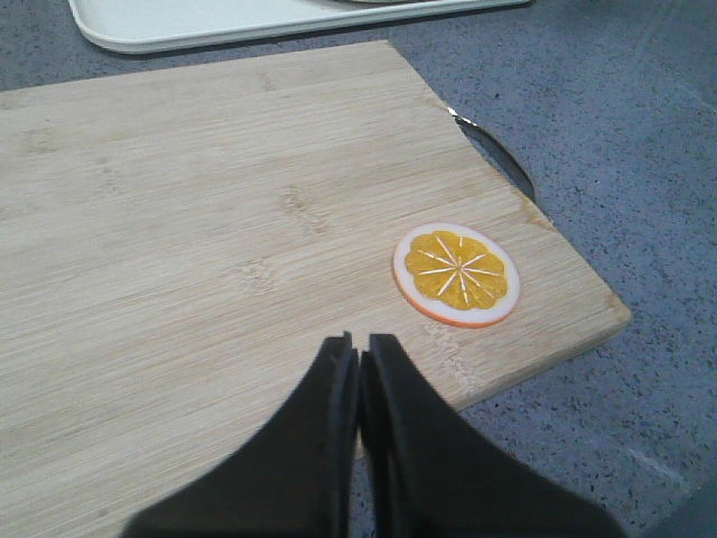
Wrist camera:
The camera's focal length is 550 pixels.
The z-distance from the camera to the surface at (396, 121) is 32.0 centimetres.
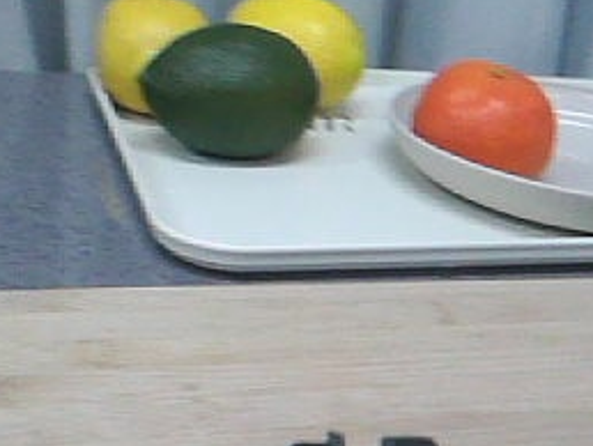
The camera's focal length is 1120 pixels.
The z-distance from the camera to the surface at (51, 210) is 49.3 centimetres.
